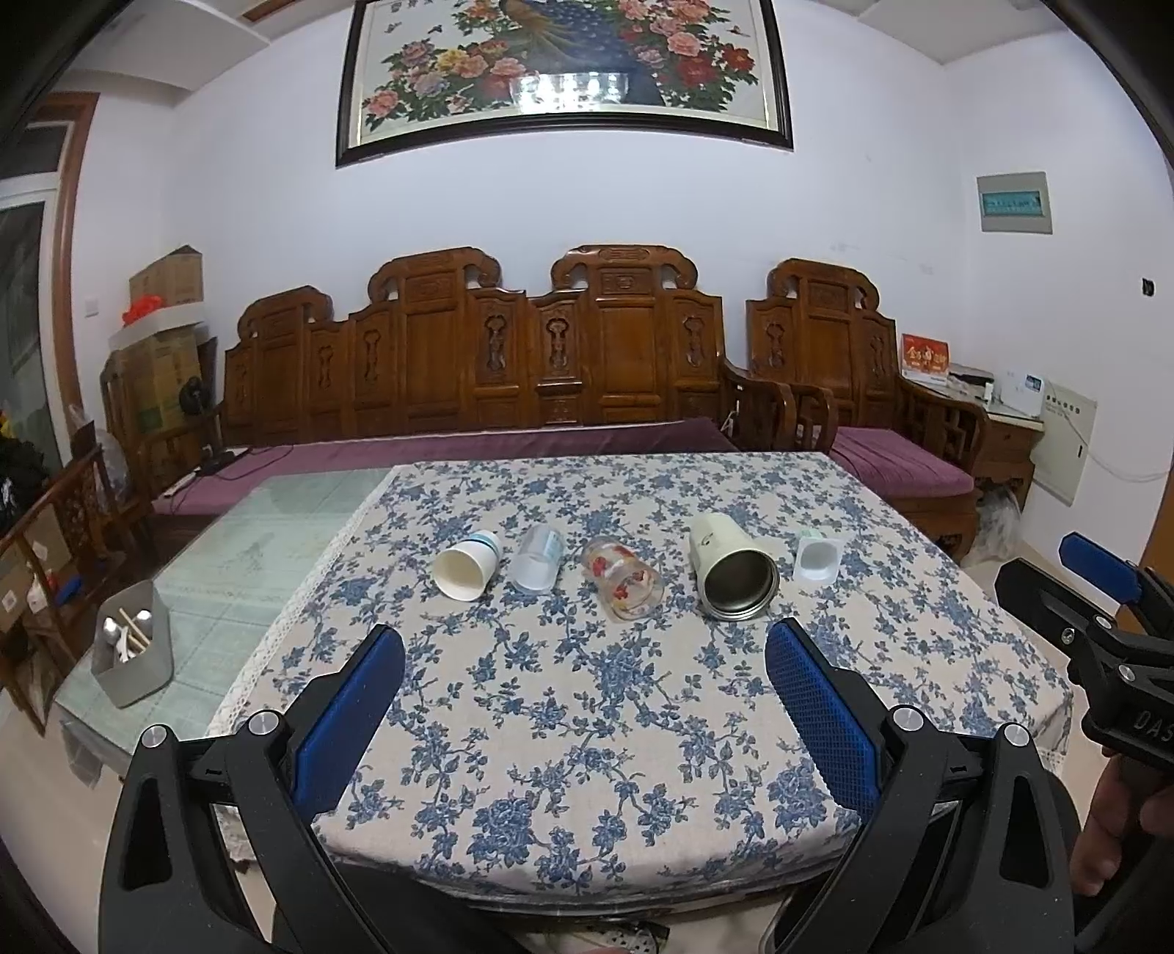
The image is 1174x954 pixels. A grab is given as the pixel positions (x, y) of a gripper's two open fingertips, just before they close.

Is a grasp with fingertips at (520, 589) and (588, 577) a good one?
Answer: No

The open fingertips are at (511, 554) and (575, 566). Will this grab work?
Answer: Yes

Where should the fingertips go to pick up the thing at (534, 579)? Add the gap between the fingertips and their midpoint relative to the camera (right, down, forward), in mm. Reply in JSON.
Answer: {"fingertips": [[503, 568], [565, 578]], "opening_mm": 81, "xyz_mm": [-64, 89, 536]}

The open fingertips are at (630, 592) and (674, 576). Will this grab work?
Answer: No

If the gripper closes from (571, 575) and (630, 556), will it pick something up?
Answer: Yes

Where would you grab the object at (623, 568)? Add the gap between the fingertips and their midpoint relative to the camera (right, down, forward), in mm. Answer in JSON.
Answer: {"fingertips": [[597, 591], [642, 575]], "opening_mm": 60, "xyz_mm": [38, 94, 500]}

